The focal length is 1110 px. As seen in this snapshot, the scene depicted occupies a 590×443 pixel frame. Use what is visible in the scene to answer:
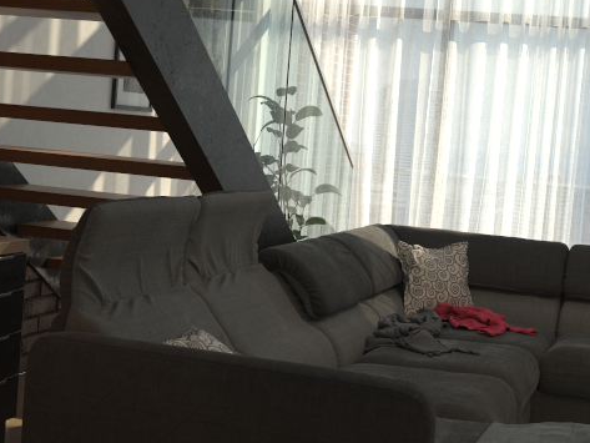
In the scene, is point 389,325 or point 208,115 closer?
point 208,115

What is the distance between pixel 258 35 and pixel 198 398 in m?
1.98

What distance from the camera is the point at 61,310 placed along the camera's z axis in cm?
299

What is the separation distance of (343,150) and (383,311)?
3.48ft

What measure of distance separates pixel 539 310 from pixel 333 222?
3.61ft

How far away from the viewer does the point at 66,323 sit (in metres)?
2.98

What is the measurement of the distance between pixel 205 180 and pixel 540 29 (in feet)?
11.3

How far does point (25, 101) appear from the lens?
16.3 feet

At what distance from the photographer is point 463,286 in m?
5.17

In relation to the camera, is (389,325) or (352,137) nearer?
(389,325)

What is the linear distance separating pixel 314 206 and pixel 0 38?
1.55 metres

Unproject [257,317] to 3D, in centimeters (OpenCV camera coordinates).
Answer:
(-12, 33, 379)

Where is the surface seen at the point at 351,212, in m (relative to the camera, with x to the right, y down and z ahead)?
(0.37, -0.06, 7.21)

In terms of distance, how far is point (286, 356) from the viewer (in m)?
3.69

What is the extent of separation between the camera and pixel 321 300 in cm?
411

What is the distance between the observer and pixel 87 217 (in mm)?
2944

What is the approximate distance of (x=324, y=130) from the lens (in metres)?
5.21

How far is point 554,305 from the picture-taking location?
5.16 meters

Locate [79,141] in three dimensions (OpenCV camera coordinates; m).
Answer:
(-1.02, -0.38, 5.42)

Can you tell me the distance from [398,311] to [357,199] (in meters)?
2.34

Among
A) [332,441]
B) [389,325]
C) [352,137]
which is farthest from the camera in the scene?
[352,137]

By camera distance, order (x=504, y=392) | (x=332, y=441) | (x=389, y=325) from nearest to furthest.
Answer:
1. (x=332, y=441)
2. (x=504, y=392)
3. (x=389, y=325)
